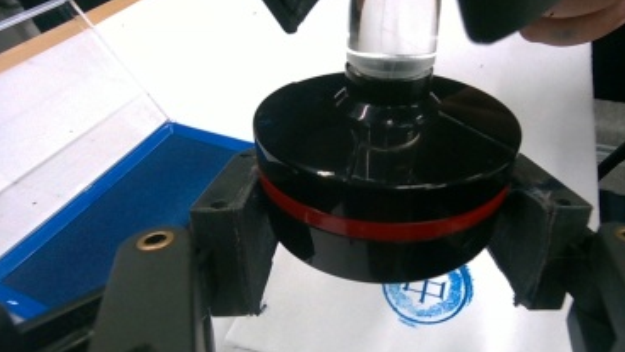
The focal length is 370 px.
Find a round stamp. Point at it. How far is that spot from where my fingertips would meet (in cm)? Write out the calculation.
Where the fingertips would meet: pixel (373, 179), depth ≈ 10.8 cm
Round stamp: pixel (427, 301), depth ≈ 16.9 cm
Forward = object depth − fingertip depth = 16.9 − 10.8 = 6.1 cm
Right of the fingertips ≈ 2.7 cm
Down from the fingertips ≈ 5.3 cm
Distance = √(forward² + right² + down²) = √(6.1² + 2.7² + 5.3²) = 8.5 cm
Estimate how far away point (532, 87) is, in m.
0.279
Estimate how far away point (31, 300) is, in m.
0.163
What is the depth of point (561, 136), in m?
0.240
